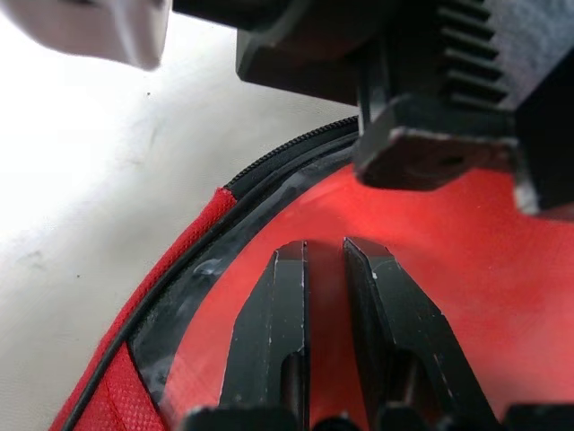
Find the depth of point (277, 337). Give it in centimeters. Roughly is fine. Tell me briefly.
From the lens, point (277, 337) is about 6 centimeters away.

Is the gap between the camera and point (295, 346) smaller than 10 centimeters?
Yes

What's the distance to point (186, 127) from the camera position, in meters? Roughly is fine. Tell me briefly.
From where the picture was taken, point (186, 127) is about 0.13 meters away.

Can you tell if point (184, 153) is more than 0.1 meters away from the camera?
Yes

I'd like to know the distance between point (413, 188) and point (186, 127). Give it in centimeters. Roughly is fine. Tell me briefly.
From point (413, 188) to point (186, 127) it is 10 centimeters.

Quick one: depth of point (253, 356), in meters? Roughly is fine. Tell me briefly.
Measured from the camera, point (253, 356) is 0.06 meters away.

